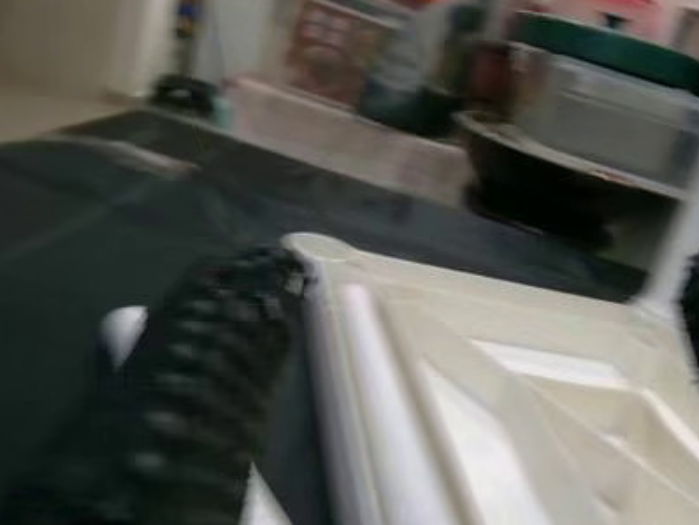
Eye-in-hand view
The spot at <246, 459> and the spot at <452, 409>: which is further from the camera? The spot at <452, 409>.
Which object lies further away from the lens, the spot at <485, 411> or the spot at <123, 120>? The spot at <123, 120>.
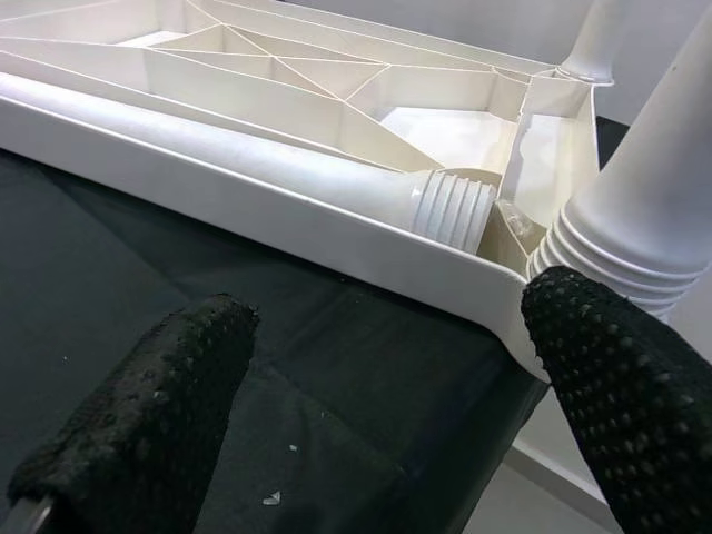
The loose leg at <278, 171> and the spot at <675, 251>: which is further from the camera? The loose leg at <278, 171>.
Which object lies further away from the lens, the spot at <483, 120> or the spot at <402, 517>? The spot at <483, 120>.
